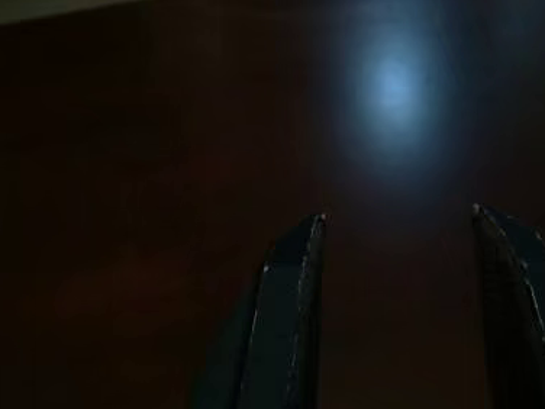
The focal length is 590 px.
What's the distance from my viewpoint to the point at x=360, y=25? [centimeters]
Maybe 40.3 cm.
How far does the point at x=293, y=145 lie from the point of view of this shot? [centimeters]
The depth is 31.1 cm.
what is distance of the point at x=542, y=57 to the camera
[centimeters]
The camera is 33.9 cm from the point at x=542, y=57.
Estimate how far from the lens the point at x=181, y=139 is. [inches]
Close to 13.0 in.
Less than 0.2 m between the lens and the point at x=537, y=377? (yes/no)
Yes.
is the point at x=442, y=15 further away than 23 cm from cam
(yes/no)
Yes.
